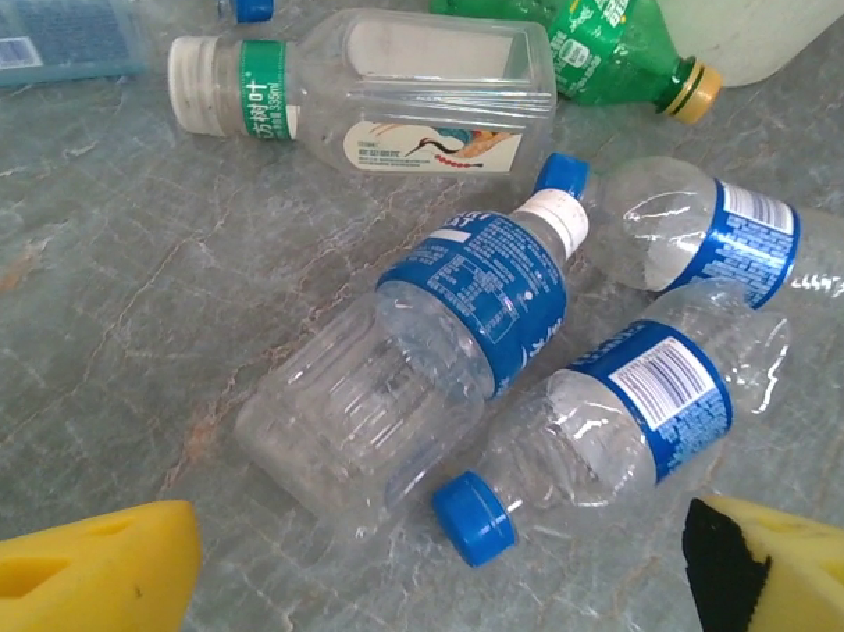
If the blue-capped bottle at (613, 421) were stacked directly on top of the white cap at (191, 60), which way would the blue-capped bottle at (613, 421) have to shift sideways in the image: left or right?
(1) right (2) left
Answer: 2
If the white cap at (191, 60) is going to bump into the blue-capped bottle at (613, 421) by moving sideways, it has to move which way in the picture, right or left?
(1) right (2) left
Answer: 1
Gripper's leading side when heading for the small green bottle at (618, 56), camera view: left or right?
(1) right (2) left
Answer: 1
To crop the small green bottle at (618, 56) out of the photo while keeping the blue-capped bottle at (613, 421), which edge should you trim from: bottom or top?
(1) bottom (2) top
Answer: 2
